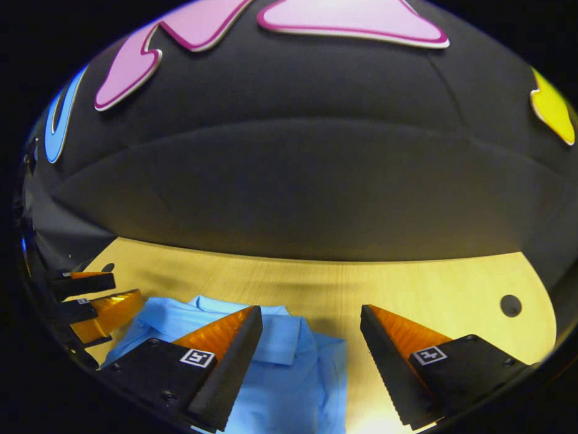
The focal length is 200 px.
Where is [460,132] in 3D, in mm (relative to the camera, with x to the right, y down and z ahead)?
(151, -90, 114)

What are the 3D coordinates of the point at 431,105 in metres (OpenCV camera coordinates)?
(0.112, -0.106, 0.107)

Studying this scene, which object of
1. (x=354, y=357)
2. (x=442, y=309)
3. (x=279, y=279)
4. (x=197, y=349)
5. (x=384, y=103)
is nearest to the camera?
(x=197, y=349)

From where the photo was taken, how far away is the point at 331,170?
17.8 centimetres

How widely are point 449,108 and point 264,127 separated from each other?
0.162 m

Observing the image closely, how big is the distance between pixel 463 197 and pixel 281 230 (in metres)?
0.239

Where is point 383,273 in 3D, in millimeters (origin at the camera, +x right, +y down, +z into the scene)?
(149, 102, 281)

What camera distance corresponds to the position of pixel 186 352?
0.217 ft

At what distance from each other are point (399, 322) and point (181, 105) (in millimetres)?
261

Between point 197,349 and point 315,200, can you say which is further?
point 315,200

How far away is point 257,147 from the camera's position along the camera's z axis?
169 millimetres

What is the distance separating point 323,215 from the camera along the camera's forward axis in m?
0.228

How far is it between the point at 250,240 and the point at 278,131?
19.7cm

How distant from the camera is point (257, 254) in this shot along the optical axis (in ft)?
1.106

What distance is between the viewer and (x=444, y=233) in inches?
8.52

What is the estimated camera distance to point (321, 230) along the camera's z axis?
0.253m

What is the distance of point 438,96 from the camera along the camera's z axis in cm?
9.8

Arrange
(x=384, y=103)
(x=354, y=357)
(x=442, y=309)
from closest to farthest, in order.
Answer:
(x=384, y=103), (x=354, y=357), (x=442, y=309)

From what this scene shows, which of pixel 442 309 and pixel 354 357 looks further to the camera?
pixel 442 309

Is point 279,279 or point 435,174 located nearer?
point 435,174

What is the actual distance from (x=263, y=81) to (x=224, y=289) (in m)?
0.316

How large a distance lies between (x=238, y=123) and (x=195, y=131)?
0.152 ft

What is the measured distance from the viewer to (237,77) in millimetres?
117
